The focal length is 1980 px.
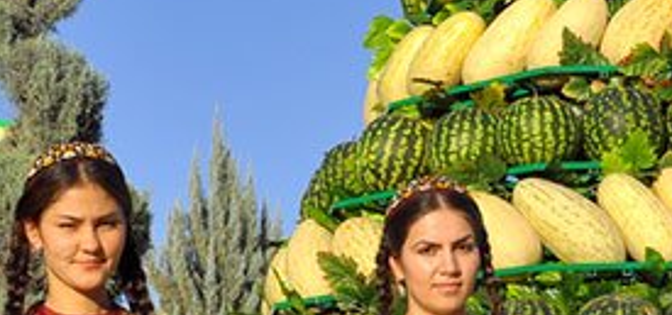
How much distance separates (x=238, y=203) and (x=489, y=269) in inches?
822

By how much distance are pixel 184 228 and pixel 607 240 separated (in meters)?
16.4

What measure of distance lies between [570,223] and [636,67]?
119cm

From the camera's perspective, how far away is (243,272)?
83.9 ft

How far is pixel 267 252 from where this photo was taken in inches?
1029

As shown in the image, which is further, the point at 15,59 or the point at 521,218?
the point at 15,59

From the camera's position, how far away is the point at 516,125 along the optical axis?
10.1m

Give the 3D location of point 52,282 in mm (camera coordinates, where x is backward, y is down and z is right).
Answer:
(-4771, 302, -687)

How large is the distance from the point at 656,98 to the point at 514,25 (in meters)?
0.88

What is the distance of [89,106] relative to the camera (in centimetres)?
1838

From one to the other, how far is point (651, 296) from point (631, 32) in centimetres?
167

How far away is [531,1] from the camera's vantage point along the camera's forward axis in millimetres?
10826

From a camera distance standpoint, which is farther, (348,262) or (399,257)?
(348,262)

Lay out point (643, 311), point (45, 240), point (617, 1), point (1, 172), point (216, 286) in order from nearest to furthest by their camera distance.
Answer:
1. point (45, 240)
2. point (643, 311)
3. point (617, 1)
4. point (1, 172)
5. point (216, 286)

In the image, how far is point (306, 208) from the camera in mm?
11287

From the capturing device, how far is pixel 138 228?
59.3 ft

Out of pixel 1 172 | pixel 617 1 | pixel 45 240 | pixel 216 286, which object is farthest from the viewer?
pixel 216 286

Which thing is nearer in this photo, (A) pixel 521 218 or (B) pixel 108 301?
(B) pixel 108 301

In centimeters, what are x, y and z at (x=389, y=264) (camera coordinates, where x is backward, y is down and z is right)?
(-519, 28, 14)

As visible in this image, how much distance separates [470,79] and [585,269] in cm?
157

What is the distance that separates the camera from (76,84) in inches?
719

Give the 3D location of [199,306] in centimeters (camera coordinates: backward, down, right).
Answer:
(-2559, 193, -177)

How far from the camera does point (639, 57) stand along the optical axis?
34.1 ft
